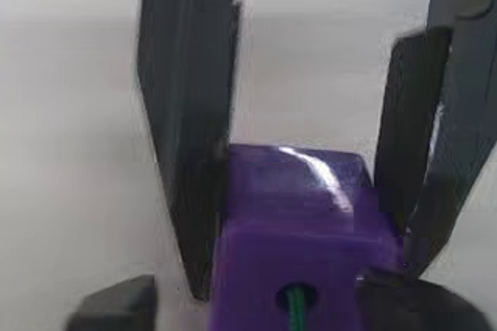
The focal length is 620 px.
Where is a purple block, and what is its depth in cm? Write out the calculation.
Position in the image: (306, 222)
Endpoints: (217, 245), (400, 262)
Span in pixels = sqrt((400 - 217)^2 + (262 - 245)^2) = 184 px
True span: about 3.0 cm
Distance = focal length * true span / span in pixels = 620 * 3.0 / 184 = 10.1 cm
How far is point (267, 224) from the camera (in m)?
0.10
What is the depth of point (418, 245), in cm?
10.4
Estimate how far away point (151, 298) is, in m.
0.08
